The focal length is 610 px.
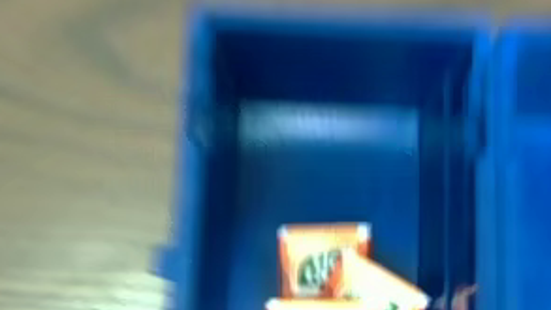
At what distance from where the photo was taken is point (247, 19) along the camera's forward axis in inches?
7.83

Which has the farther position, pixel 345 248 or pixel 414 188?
pixel 414 188

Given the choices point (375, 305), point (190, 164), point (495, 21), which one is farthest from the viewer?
point (495, 21)

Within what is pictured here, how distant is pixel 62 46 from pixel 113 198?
7.6cm

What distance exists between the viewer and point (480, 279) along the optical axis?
17.5cm

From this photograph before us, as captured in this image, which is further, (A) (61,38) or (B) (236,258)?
(A) (61,38)

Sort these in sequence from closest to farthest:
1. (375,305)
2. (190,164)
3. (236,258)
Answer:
(190,164), (375,305), (236,258)

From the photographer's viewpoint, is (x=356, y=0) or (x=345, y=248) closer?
(x=345, y=248)

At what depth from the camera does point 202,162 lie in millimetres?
193

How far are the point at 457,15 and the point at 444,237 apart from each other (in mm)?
122

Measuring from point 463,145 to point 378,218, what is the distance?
73mm

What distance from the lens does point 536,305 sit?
248 millimetres

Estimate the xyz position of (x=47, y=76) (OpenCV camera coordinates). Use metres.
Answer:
(-0.102, -0.035, 0.287)

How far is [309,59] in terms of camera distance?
22.0 cm

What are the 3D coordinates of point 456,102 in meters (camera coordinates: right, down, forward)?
(0.063, -0.018, 0.207)

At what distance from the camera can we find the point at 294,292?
0.753 feet

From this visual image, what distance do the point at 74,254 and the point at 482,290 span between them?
173 millimetres

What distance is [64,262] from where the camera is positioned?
0.266m

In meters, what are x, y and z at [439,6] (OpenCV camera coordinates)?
(0.078, -0.070, 0.288)

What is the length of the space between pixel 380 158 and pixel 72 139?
0.137m

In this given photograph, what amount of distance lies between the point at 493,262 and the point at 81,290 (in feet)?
0.565

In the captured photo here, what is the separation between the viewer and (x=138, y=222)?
0.269 m

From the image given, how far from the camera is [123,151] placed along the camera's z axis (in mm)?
277
